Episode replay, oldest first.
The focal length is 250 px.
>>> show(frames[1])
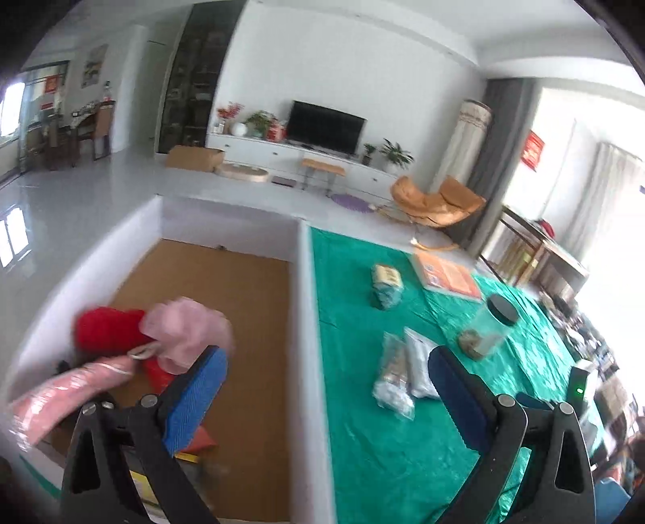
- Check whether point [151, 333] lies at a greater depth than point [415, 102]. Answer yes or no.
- No
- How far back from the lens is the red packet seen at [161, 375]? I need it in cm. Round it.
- ~21cm
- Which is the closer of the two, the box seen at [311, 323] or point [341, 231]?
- The box seen at [311, 323]
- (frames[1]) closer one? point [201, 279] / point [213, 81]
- Point [201, 279]
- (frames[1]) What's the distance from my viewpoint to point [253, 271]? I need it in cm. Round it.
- ~43cm
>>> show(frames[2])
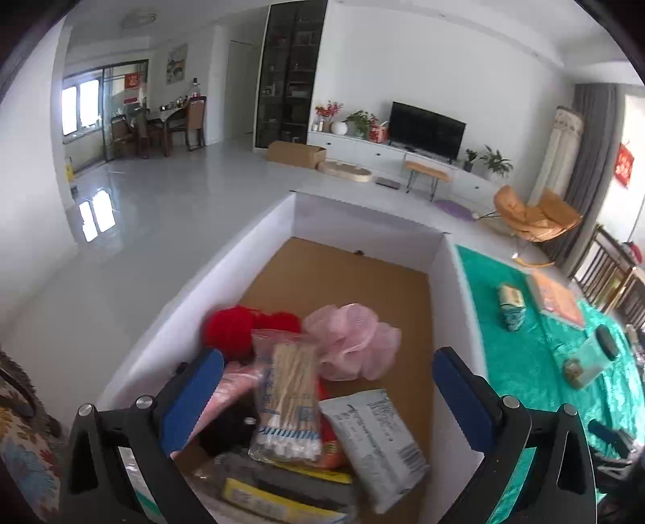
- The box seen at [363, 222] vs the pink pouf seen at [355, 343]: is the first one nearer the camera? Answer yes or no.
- No
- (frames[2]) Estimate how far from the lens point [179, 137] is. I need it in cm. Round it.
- ~309cm
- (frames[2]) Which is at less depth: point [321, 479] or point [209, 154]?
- Point [321, 479]
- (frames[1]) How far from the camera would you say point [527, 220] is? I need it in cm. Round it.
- ~184cm
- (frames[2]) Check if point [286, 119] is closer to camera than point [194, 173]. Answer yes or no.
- No
